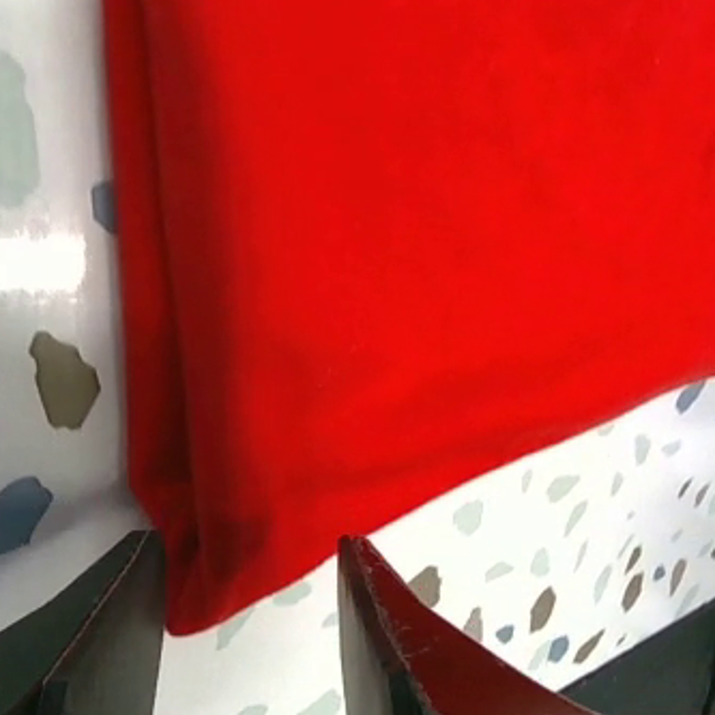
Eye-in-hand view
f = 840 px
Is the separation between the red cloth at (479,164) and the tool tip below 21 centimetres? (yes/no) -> yes
